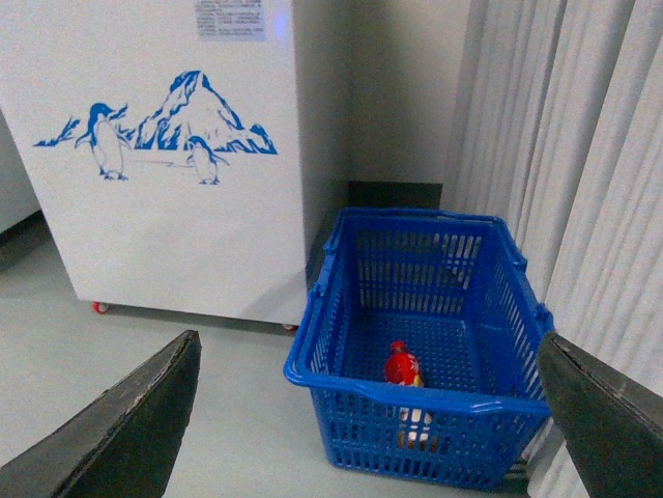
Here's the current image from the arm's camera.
**Question:** Is the gap between the camera and the drink near (403, 370) smaller than 500mm? True or false?
**Answer:** false

**Question:** Is the gap between the camera and the spot at pixel (411, 350) smaller than 420mm? True or false?
**Answer:** false

**Question:** Is the gap between the camera and the spot at pixel (626, 432) smaller than 40mm? True or false?
**Answer:** false

**Question:** Is the gap between the camera and the spot at pixel (228, 191) smaller than 1000mm? True or false?
**Answer:** true

**Question:** Is the gap between the camera and the spot at pixel (401, 327) smaller than 400mm? True or false?
**Answer:** false

**Question:** Is the gap between the camera and the spot at pixel (513, 204) smaller than 2000mm? True or false?
**Answer:** true

**Question:** What distance separates the spot at pixel (115, 466) from the camera?
**Answer:** 68mm

**Question:** How long would a straight line from the drink near (403, 370) to the spot at pixel (411, 350) be?
**Answer:** 96mm

